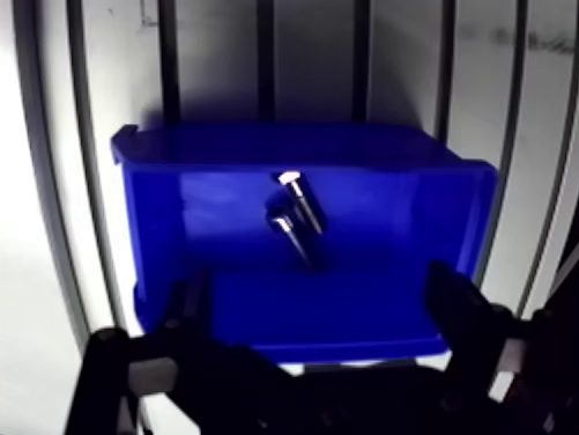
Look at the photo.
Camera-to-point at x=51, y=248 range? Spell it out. two hundred thirty-eight millimetres
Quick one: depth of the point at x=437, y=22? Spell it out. two hundred fifteen millimetres
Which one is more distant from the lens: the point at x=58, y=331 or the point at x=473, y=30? the point at x=58, y=331
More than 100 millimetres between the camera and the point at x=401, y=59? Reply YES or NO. YES
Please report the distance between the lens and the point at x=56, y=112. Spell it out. two hundred sixteen millimetres
